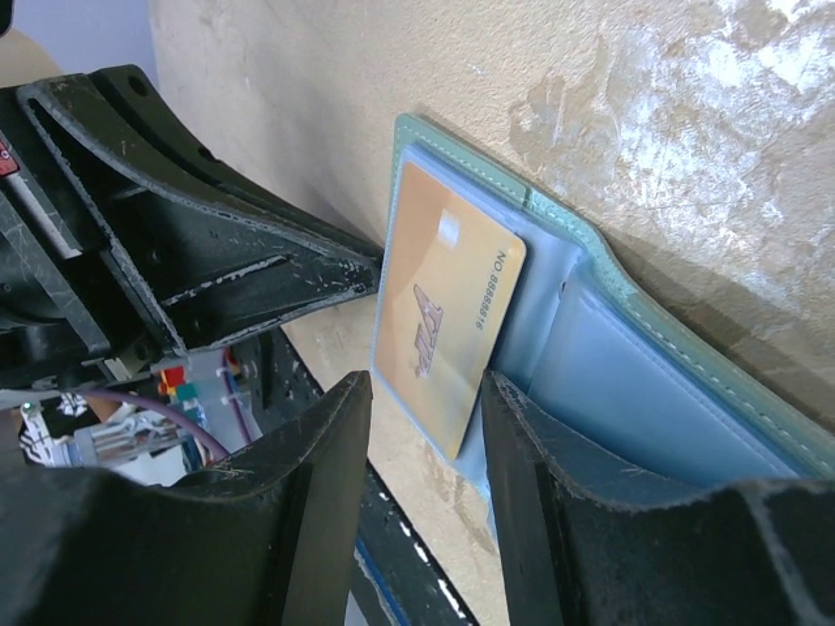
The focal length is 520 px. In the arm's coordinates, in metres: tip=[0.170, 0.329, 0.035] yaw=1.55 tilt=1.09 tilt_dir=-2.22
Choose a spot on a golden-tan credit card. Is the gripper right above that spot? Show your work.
Golden-tan credit card: pixel (453, 260)
Spot straight below the gripper: (455, 373)
Gap right in the picture ≈ -0.001 m
Gap up in the picture ≈ 0.035 m
Picture right, in the arm's axes = (cos(yaw), sin(yaw)) = (cos(1.55), sin(1.55)) = (0.021, 1.000)
Picture up, in the arm's axes = (-sin(yaw), cos(yaw)) = (-1.000, 0.021)
Move = gap right × picture right + gap up × picture up = -0.001 × (0.021, 1.000) + 0.035 × (-1.000, 0.021) = (-0.035, 0.000) m
Goal = tip + move = (0.170, 0.329) + (-0.035, 0.000) = (0.135, 0.329) m
Distance to move = √((-0.035)² + 0.000²) = 0.035 m
Lined up (within 0.02 m)? 0.035 ≥ 0.02, so no
